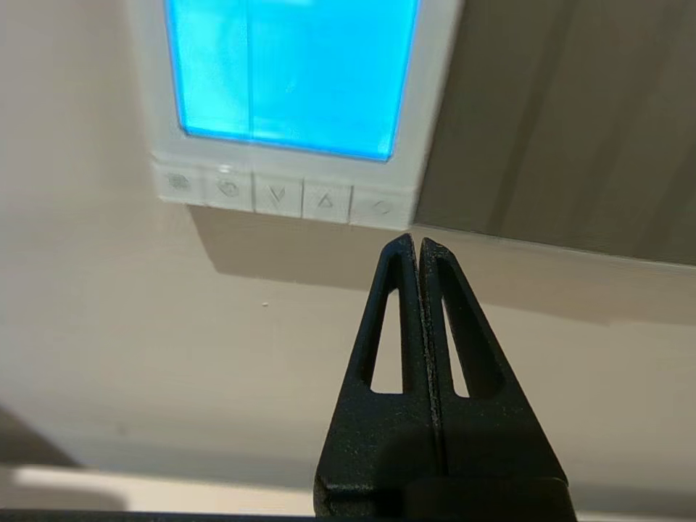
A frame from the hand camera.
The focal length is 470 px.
larger camera distance the point at <139, 338> or the wall panel at <290, 87>	the point at <139, 338>
larger camera distance the point at <526, 99> or the point at <30, 166>	the point at <30, 166>
larger camera distance the point at <472, 179> or the point at <294, 478>	the point at <294, 478>
larger camera distance the point at <245, 420> or the point at <271, 151>	the point at <245, 420>
estimated 3D distance, the wall panel at <290, 87> to the point at <245, 420>	8in
